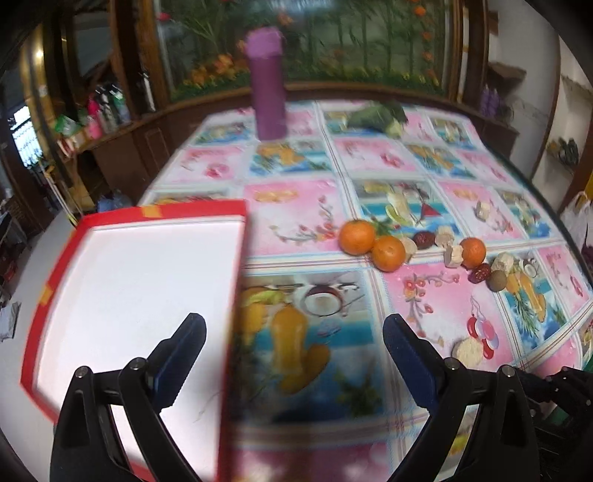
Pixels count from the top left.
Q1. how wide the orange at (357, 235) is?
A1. 32 mm.

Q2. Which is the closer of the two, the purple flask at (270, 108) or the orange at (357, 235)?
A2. The orange.

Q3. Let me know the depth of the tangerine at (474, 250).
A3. 169 mm.

